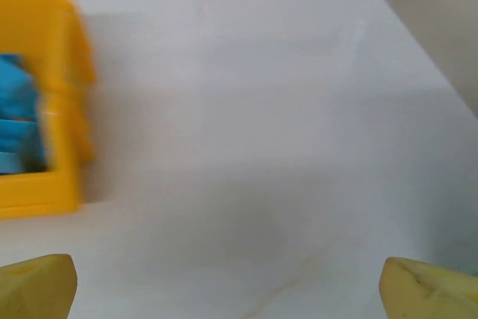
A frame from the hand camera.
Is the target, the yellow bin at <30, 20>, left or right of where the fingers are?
Left

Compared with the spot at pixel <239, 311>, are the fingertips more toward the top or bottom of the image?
Top

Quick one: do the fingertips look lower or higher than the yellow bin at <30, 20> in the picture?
Lower

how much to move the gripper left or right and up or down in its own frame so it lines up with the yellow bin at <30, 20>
Left 161 millimetres, up 62 millimetres

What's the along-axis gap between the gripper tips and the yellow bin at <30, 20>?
204 millimetres

